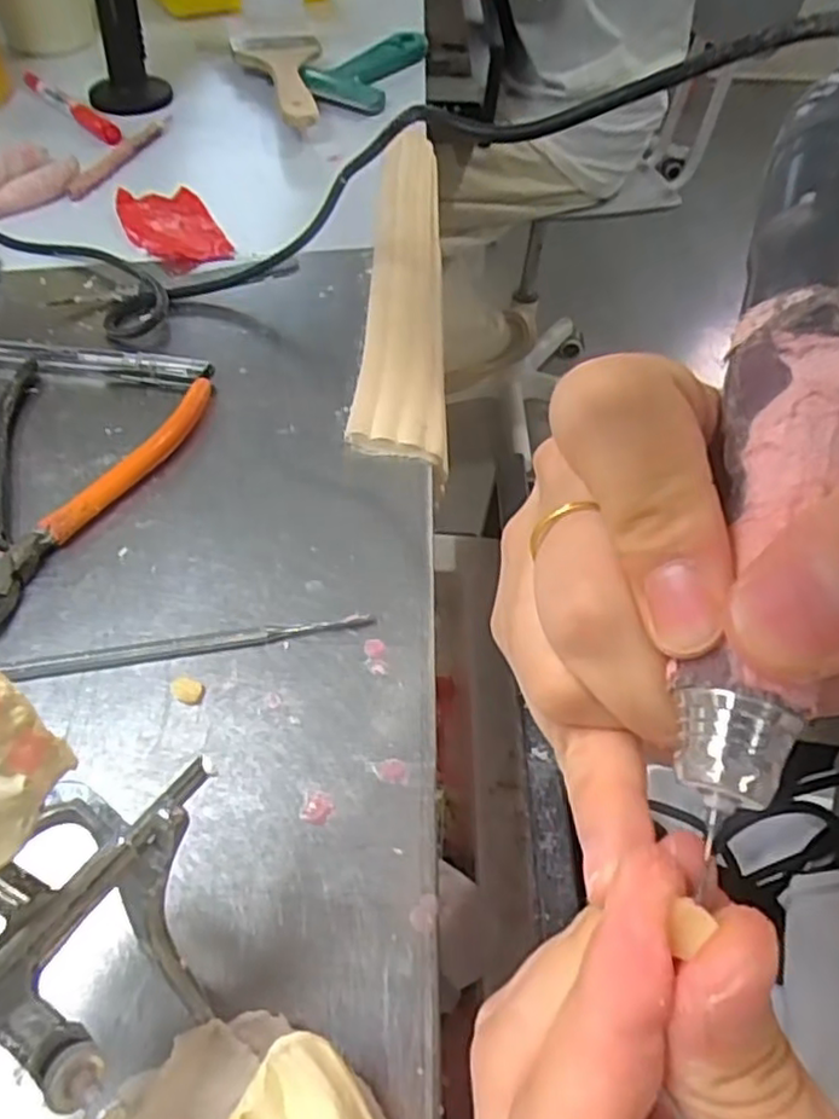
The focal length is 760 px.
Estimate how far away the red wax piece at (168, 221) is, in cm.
43.7
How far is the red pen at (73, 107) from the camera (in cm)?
54.7
